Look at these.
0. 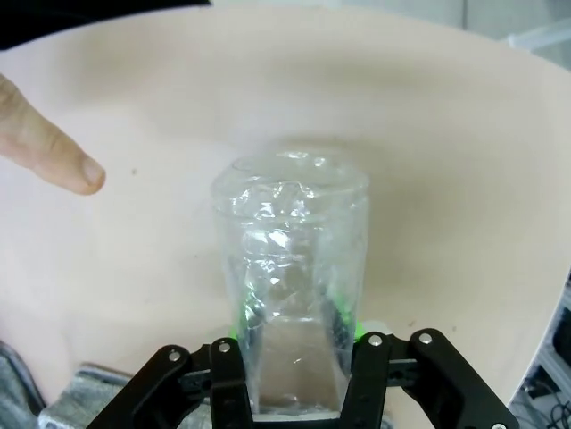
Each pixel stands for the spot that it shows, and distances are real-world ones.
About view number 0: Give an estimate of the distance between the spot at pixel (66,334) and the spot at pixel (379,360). 24.8 cm.
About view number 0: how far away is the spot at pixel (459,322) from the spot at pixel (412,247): 6.8 cm.
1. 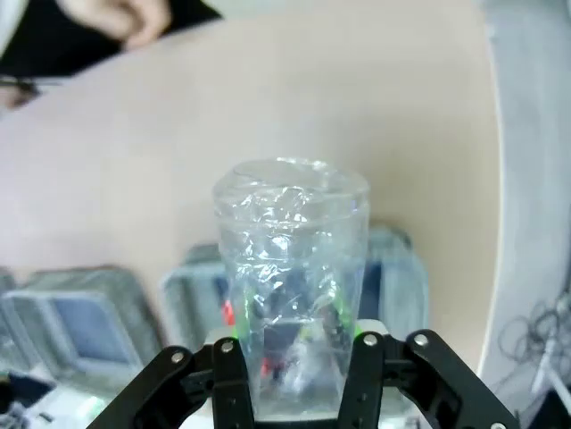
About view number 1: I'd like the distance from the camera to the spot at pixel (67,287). 39.0 cm.
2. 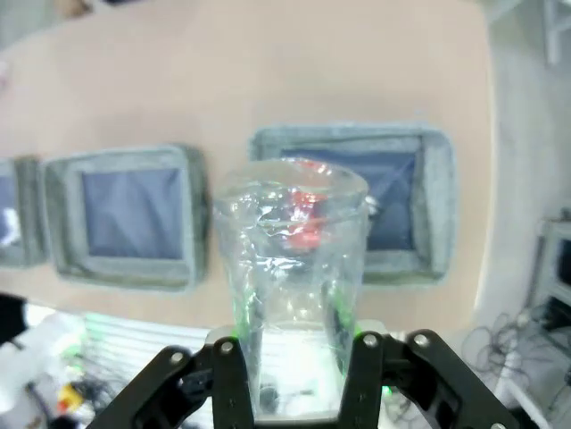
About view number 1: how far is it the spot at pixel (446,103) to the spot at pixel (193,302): 38.4 cm.
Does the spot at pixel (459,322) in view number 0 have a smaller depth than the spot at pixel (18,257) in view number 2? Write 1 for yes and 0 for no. 1
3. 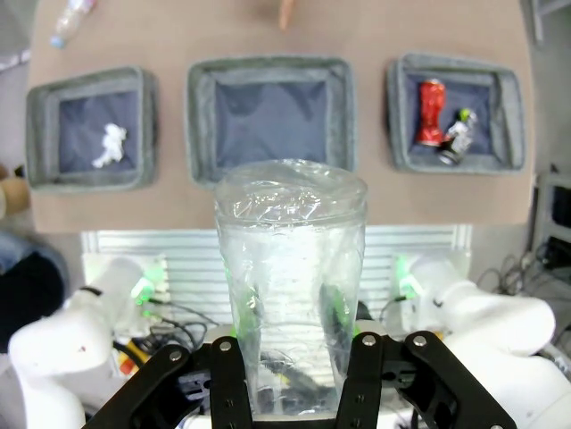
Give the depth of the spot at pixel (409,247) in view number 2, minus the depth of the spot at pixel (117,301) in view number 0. 29.7 cm.
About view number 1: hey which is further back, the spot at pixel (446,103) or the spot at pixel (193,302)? The spot at pixel (193,302).
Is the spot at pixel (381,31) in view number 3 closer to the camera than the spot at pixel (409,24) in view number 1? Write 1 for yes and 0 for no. 0
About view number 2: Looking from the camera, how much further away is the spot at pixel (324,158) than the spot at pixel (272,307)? 37.2 cm.
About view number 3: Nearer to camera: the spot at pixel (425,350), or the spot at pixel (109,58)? The spot at pixel (425,350).
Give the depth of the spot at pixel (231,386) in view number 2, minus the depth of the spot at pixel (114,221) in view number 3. -53.2 cm.
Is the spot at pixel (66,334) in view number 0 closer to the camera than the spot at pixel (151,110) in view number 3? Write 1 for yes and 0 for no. 1
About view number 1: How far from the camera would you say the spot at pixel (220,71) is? 33.4 cm.
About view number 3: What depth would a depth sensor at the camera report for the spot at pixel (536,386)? 32.8 cm.
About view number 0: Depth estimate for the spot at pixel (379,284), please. 18.4 cm.
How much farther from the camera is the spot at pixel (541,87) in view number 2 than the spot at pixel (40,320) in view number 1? 74.1 cm.
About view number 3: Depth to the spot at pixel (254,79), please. 56.3 cm.
